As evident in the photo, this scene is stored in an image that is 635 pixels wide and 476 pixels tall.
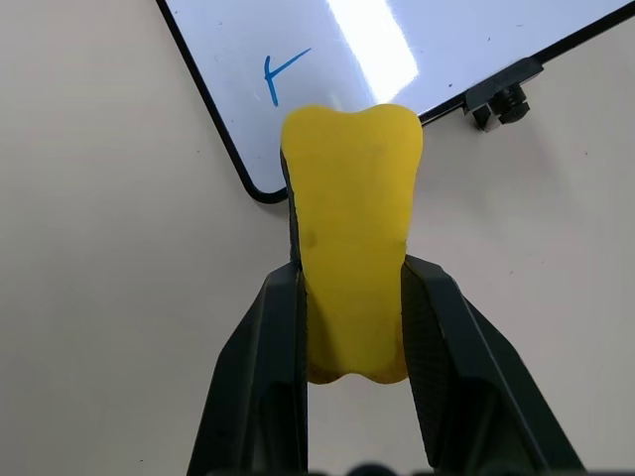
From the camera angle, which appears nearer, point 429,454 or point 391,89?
point 429,454

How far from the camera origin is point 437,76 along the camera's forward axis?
0.559 ft

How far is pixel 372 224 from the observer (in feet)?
0.305

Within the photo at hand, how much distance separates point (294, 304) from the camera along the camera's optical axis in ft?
0.248

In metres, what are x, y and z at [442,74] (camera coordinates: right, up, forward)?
(0.057, 0.071, 0.170)

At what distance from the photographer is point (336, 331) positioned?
92 millimetres

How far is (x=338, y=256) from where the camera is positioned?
92 mm

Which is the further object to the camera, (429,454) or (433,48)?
(433,48)

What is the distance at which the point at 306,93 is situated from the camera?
0.605 ft

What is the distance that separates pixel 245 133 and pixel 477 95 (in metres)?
0.107

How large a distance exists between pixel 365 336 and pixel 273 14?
16.2cm

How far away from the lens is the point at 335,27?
0.588 feet

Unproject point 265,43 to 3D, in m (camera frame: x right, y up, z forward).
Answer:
(-0.022, 0.093, 0.186)

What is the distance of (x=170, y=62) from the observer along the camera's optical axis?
0.205 metres

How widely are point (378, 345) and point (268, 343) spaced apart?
35mm

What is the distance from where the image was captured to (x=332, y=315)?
0.301 ft

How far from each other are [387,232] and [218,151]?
0.456ft

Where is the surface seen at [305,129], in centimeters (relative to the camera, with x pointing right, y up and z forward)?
(-0.2, 2.6, 9.4)

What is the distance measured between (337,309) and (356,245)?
0.016m

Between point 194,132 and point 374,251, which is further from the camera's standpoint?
point 194,132

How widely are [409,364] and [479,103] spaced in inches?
4.95
